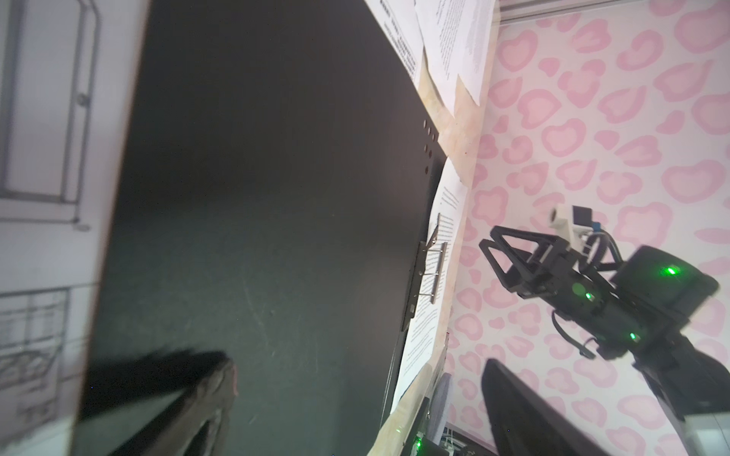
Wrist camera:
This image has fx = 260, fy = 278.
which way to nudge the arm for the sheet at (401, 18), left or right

right

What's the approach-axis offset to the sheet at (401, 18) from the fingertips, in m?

0.137 meters

